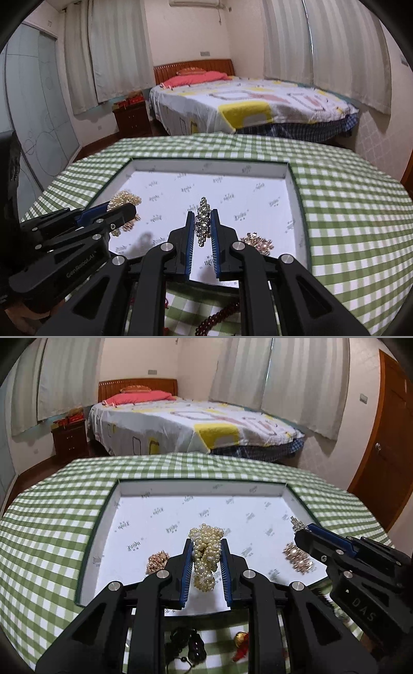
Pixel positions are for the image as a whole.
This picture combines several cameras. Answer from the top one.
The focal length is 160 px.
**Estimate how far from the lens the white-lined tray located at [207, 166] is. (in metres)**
0.295m

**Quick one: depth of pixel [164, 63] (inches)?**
75.8in

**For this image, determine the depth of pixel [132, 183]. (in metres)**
0.310m

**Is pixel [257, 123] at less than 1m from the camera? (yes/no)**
yes

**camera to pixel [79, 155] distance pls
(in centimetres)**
182.9cm

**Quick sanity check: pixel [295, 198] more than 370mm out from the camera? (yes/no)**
no

